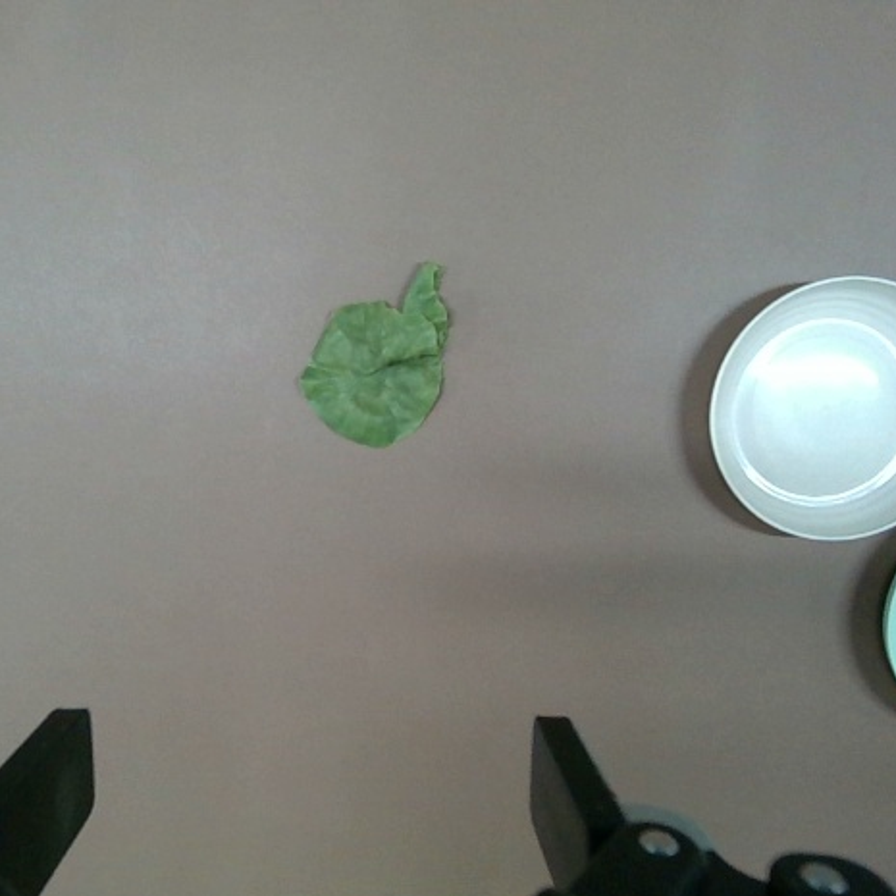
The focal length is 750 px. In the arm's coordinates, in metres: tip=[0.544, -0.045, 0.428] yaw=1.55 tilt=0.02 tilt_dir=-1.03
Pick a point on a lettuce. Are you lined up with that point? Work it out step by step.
Lettuce: at (378, 365)
Spot straight below the gripper: (359, 494)
Error right in the picture ≈ 0.017 m
Error up in the picture ≈ 0.101 m
Picture right, in the arm's axes = (cos(yaw), sin(yaw)) = (cos(1.55), sin(1.55)) = (0.021, 1.000)
Picture up, in the arm's axes = (-sin(yaw), cos(yaw)) = (-1.000, 0.021)
Move = error right × picture right + error up × picture up = 0.017 × (0.021, 1.000) + 0.101 × (-1.000, 0.021) = (-0.101, 0.019) m
Goal = tip + move = (0.544, -0.045) + (-0.101, 0.019) = (0.443, -0.026) m
Length of the move = √((-0.101)² + 0.019²) = 0.103 m
Lined up (within 0.02 m)? 0.103 ≥ 0.02, so no
